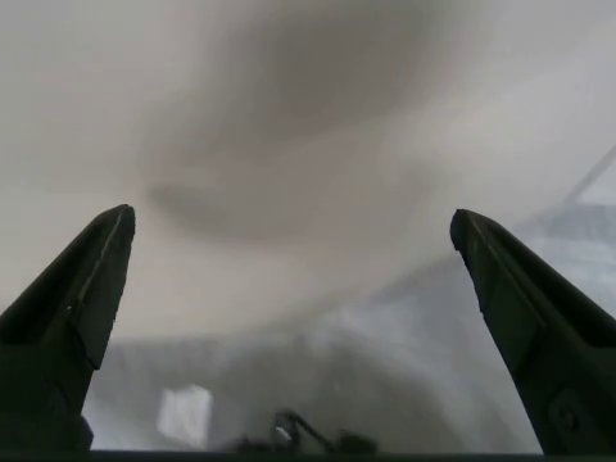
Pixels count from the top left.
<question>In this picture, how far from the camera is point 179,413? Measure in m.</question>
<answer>About 0.789m</answer>
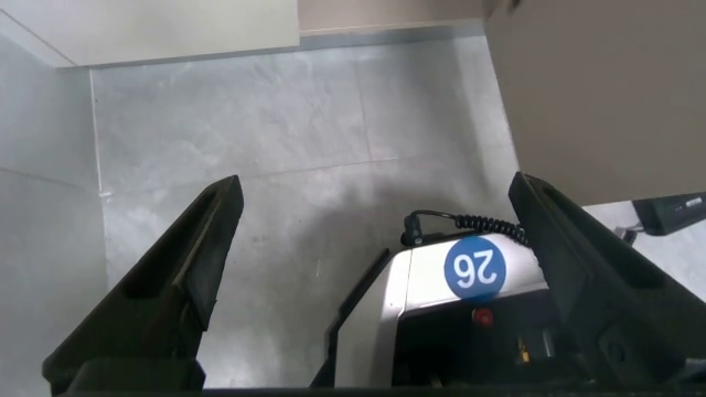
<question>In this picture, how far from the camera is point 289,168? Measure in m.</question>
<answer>About 0.772m</answer>
